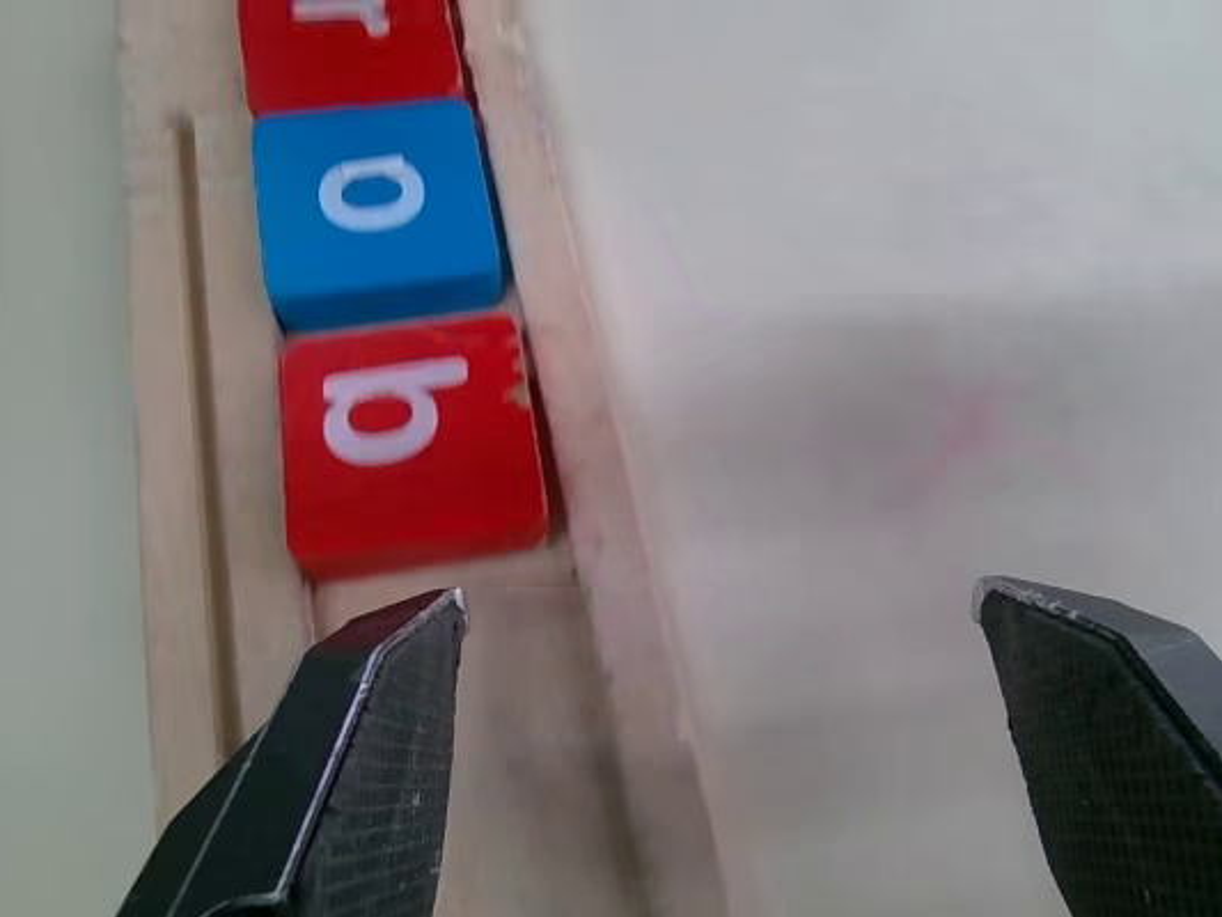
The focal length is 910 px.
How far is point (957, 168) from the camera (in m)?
0.148
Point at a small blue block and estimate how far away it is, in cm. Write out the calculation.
Position in the image: (374, 212)
Edge pixels: (259, 227), (491, 201)
Span in the image = sqrt((491 - 259)**2 + (227 - 201)**2) = 233 px
Actual span ~ 3.1 cm
Distance = focal length * actual span / span in the image = 910 * 3.1 / 233 = 12.1 cm
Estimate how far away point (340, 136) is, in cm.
12.6
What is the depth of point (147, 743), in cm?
10.5
